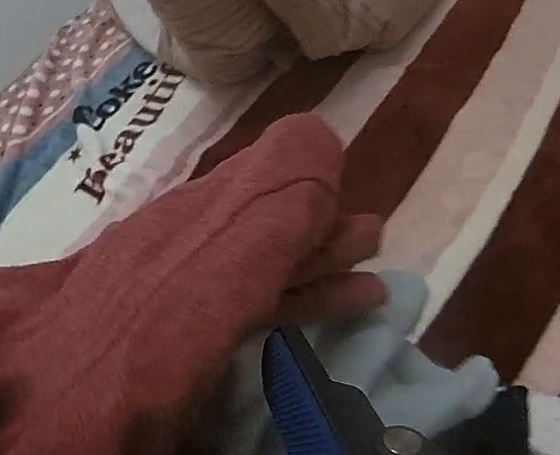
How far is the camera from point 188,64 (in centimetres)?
57.7

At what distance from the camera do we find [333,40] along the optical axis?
0.472 m

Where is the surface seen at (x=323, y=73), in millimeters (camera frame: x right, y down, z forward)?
(49, -153, 531)

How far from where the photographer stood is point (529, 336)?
315 mm

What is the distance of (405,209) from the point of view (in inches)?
15.99

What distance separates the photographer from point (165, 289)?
0.387 feet

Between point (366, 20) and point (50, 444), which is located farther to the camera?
point (366, 20)

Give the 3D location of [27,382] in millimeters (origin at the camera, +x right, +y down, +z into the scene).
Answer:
(-53, 35, 103)

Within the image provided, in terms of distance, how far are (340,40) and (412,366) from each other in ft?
1.219

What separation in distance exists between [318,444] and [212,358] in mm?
32

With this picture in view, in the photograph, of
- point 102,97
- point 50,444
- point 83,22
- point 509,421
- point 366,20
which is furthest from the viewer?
point 83,22

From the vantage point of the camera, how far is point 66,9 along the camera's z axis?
184.6 cm

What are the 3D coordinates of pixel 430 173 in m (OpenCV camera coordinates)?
(0.121, -0.040, 0.415)

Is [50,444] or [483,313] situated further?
[483,313]

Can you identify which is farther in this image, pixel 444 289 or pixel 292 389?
pixel 444 289

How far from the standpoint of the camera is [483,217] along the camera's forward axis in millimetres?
376

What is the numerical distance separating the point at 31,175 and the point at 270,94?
31.8 cm

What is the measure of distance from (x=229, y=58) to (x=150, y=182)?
15.0cm

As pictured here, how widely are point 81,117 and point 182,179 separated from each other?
0.220 meters

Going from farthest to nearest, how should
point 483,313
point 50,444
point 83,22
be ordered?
point 83,22 > point 483,313 > point 50,444

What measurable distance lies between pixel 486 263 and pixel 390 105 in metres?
0.179

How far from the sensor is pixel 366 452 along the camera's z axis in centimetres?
8.1

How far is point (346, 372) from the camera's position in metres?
0.159
